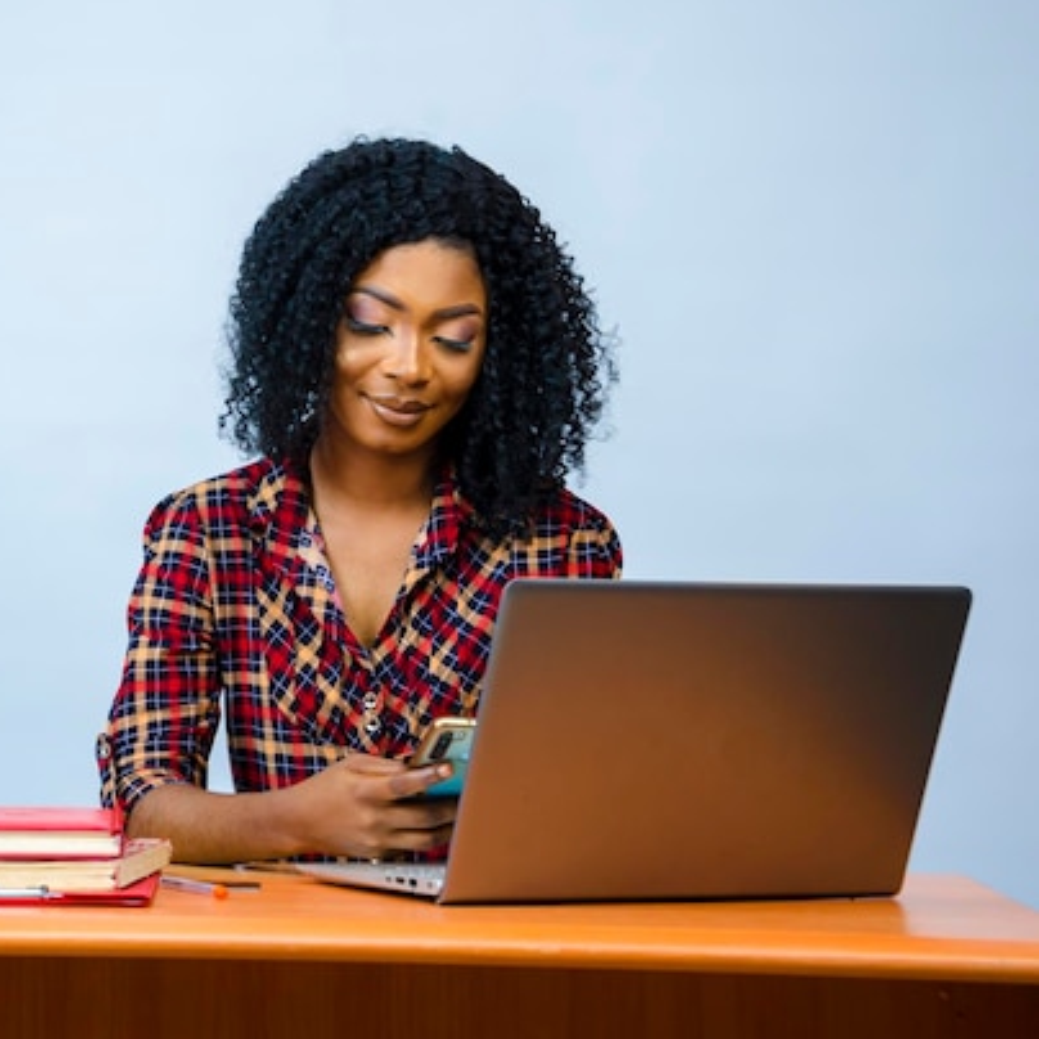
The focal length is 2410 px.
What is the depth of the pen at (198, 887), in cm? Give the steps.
Edge pixels: (160, 879), (229, 893)
Actual size across the view ≈ 5.0 cm
Size in pixels = sqrt((229 - 160)^2 + (893 - 879)^2) = 70 px
Distance from the camera = focal length * actual size / size in pixels = 2410 * 5.0 / 70 = 172.1 cm
